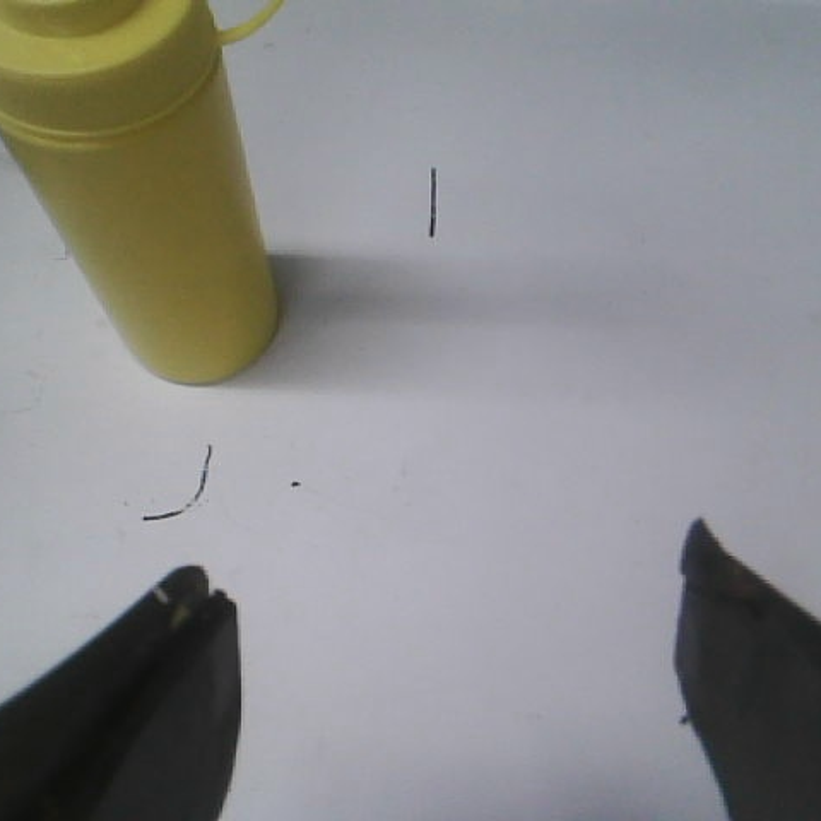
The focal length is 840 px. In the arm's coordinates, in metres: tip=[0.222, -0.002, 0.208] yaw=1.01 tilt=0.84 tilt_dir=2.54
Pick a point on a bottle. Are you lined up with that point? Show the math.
Bottle: at (105, 93)
Where the gripper would land if it went straight down: (432, 746)
Gap right in the image ≈ -0.081 m
Gap up in the image ≈ 0.133 m
Image right, in the arm's axes = (cos(yaw), sin(yaw)) = (cos(1.01), sin(1.01)) = (0.532, 0.847)
Image up, in the arm's axes = (-sin(yaw), cos(yaw)) = (-0.847, 0.532)
Move = gap right · image right + gap up · image up = -0.081 · (0.532, 0.847) + 0.133 · (-0.847, 0.532) = (-0.156, 0.002) m
New position = tip + move = (0.222, -0.002) + (-0.156, 0.002) = (0.066, 0.000) m
Distance to move = √((-0.156)² + 0.002²) = 0.156 m
Lined up (within 0.02 m)? 0.156 ≥ 0.02, so no
